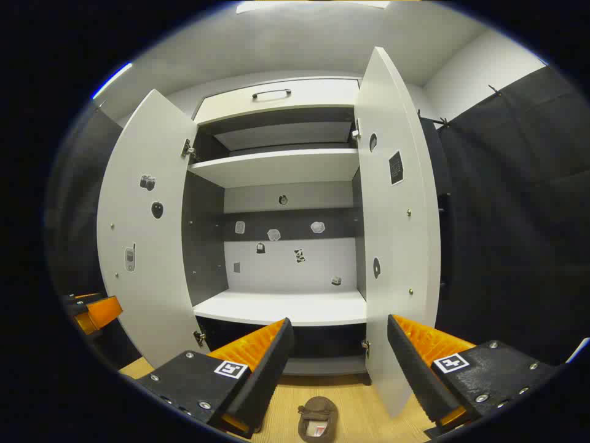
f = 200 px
Pixel (491, 162) from pixel (342, 112), distance in millimetres?
approximately 828 mm

How far does pixel (320, 177) lie from the point of view of this shot in millimetres?
approximately 661 mm

Tell me the distance between the camera and pixel (306, 355). Use millimetres.
approximately 475 mm

does pixel (491, 162) sit further than 290 mm away from the lens
yes

Need depth of pixel (236, 353) from the camera. Use millimetres.
approximately 87 mm

From the camera's point of view, which is nearer: pixel (221, 148) or pixel (342, 112)?
pixel (342, 112)

What is the distance between the camera and pixel (484, 237) in millimetres?
approximately 618 mm

